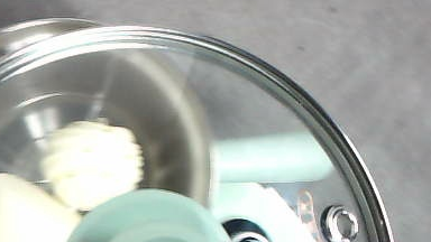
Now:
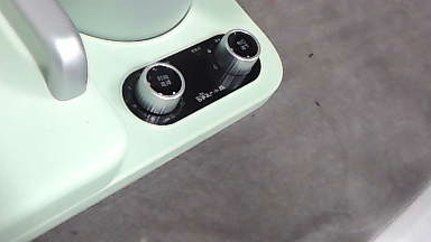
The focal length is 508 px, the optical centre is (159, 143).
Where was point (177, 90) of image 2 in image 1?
out of view
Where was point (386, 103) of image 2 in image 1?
[425, 176]
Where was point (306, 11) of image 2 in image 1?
[319, 71]
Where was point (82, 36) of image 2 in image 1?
out of view
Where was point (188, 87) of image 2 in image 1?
out of view
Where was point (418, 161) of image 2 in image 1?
out of view
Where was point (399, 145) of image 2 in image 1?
out of view
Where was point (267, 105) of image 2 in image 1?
hidden
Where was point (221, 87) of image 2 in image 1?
out of view
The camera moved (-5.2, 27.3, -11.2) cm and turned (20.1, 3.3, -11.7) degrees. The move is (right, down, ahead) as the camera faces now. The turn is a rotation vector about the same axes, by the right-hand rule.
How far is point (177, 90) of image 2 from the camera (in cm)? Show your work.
Match in image 1: out of view, so can't triangulate
Estimated depth ~ 35.9 cm
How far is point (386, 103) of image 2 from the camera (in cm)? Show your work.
Match in image 1: (425, 176)
Lens distortion: small
Without the rotation = (425, 176) rotated by (-20.1, -3.3, 11.7) degrees = (383, 420)
Shift in y = 420 - 103 = 317 px
Pixels from centre = 420 - 143 = 277 px
Depth = (focal length * move down - pixels from centre * move ahead) / shift = (508 * 27.3 - 277 * (-11.2)) / 317 = (13868.4 - (-3102.4)) / 317 = 16970.8 / 317 = 53.5 cm
